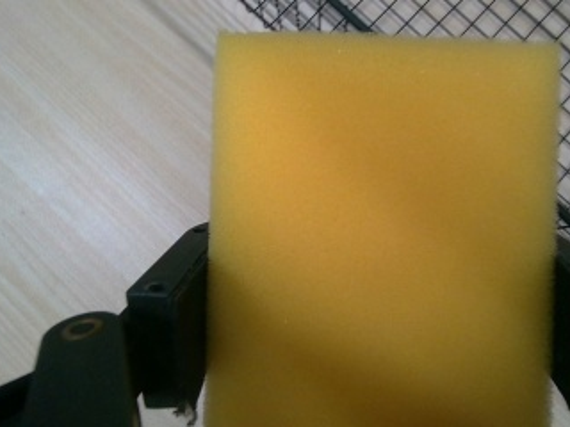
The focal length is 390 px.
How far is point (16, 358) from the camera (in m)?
0.19
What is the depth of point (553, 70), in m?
0.07
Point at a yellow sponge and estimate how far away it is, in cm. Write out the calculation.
Pixel: (383, 241)
Opposite edges: (210, 228), (552, 239)
Size in the image = sqrt((552 - 210)**2 + (239 - 228)**2) = 342 px
Physical size ~ 6.6 cm
Distance from the camera = focal length * physical size / size in the image = 390 * 6.6 / 342 = 7.5 cm
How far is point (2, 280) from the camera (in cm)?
19.5
